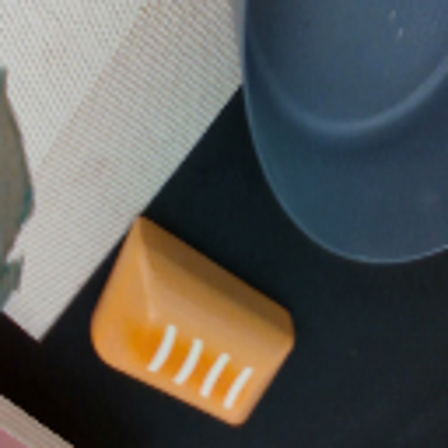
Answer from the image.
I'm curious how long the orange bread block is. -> It's about 0.080 meters long.
